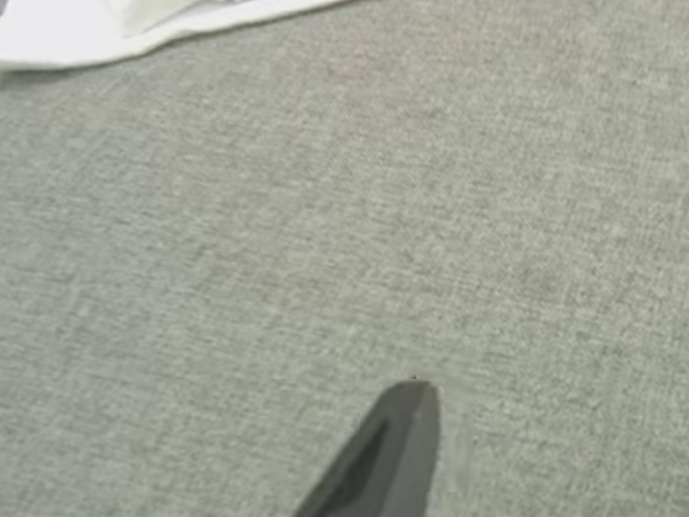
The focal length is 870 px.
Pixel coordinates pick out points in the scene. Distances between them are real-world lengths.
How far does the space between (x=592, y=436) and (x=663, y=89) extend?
87mm

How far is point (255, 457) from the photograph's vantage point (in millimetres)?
147

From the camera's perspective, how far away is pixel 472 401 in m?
0.144

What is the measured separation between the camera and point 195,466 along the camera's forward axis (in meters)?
0.150

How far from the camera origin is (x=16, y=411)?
0.548ft

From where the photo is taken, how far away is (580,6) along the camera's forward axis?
20.9cm

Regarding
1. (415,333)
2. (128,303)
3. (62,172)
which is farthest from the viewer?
(62,172)

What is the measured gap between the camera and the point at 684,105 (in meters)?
0.177

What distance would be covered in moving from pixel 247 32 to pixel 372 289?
0.094 metres

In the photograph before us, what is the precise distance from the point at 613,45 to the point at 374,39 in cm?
5.6

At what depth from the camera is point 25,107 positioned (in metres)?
0.230

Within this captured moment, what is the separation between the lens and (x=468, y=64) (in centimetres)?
20.2

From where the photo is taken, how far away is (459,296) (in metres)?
0.158

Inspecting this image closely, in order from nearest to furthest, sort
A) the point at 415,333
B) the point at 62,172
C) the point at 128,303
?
the point at 415,333 < the point at 128,303 < the point at 62,172

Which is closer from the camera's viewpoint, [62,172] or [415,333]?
[415,333]

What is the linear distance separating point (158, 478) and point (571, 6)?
141mm

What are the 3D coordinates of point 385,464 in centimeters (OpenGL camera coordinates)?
(0.4, -2.1, -9.0)

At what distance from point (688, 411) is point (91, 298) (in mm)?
113

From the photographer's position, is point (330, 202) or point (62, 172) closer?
point (330, 202)

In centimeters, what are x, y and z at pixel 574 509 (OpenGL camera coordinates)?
(3.4, -3.8, -12.7)

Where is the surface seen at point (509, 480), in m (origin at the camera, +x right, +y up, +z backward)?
(0.025, -0.035, -0.133)

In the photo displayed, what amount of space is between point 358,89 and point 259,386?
79mm
